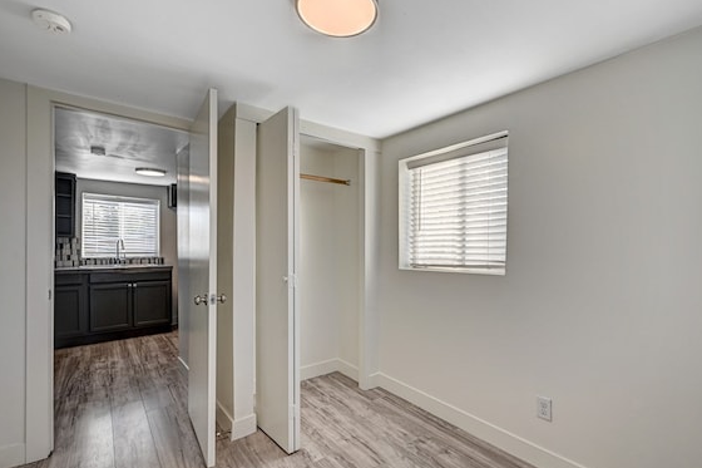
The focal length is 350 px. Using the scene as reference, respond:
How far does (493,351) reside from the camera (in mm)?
2191

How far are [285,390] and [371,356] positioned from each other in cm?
114

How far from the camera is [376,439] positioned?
88.2 inches

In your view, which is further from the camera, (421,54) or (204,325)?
(204,325)

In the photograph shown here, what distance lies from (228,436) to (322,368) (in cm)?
122

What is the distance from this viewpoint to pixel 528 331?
2.01m

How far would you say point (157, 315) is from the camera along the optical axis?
4.99 m

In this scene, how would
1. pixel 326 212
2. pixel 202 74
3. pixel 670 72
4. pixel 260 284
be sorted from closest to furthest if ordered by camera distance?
pixel 670 72
pixel 202 74
pixel 260 284
pixel 326 212

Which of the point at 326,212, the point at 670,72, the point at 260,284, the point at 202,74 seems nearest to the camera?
the point at 670,72

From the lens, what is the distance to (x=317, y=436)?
2.30 m

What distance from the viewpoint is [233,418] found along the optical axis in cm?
233

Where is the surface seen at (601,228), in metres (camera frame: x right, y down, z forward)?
(1.28, -0.02, 1.72)

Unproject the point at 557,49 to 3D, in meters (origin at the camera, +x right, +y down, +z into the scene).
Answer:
(0.99, -0.88, 1.64)

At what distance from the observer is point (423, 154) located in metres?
2.76

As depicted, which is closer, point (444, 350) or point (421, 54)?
point (421, 54)

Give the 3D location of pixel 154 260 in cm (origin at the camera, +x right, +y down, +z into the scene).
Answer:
(-307, 42, 567)

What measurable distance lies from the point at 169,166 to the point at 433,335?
3719 millimetres

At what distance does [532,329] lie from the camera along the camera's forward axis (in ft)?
6.53

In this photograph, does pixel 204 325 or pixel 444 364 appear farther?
pixel 444 364

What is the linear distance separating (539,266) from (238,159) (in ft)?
6.62

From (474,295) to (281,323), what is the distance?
128 cm

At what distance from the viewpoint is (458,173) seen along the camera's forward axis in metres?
2.56

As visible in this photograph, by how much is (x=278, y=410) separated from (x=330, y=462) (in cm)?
43
